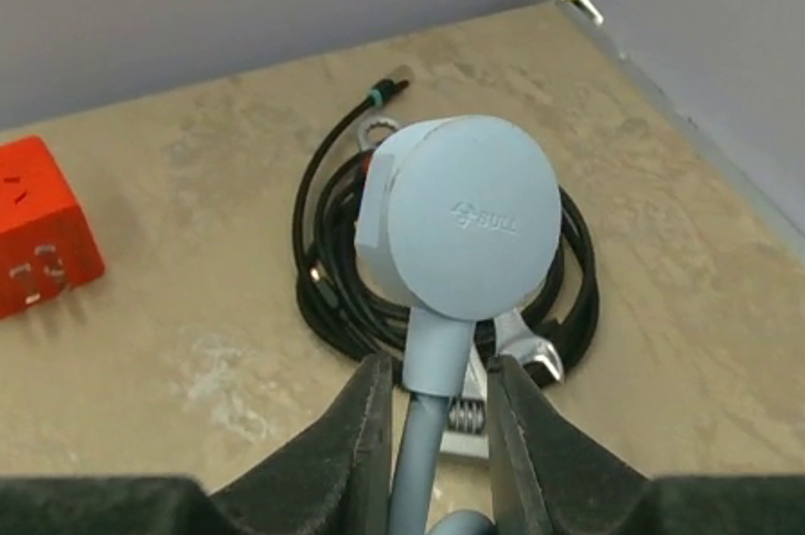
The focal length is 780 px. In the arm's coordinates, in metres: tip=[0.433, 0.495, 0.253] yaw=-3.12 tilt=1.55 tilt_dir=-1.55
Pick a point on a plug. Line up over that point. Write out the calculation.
Plug: at (464, 219)
Spot straight below the gripper: (444, 362)
Offset right in the image ≈ 0.000 m
Offset up in the image ≈ 0.009 m
Image right, in the arm's axes = (cos(yaw), sin(yaw)) = (cos(-3.12), sin(-3.12)) = (-1.000, -0.022)
Image up, in the arm's axes = (-sin(yaw), cos(yaw)) = (0.022, -1.000)
Move = offset right · image right + offset up · image up = 0.000 · (-1.000, -0.022) + 0.009 · (0.022, -1.000) = (0.000, -0.009) m
New position = tip + move = (0.433, 0.495) + (0.000, -0.009) = (0.433, 0.486) m
Length of the move = √(0.000² + (-0.009)²) = 0.009 m
Lined up before the move (within 0.02 m)? 0.009 < 0.02, so yes
